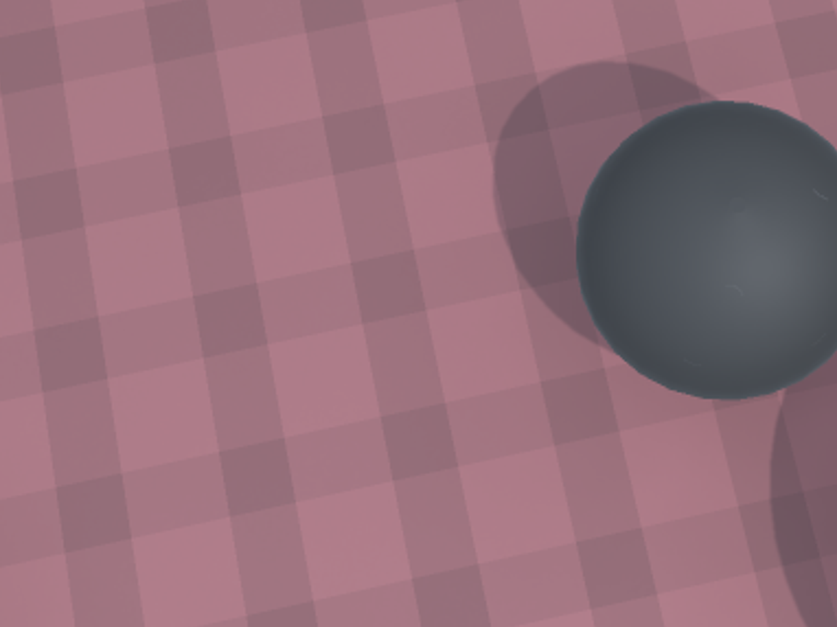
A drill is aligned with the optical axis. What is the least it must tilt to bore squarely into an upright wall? 75°
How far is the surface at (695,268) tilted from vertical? 64°
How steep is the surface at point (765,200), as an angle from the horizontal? 9°
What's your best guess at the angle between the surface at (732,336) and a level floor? 50°
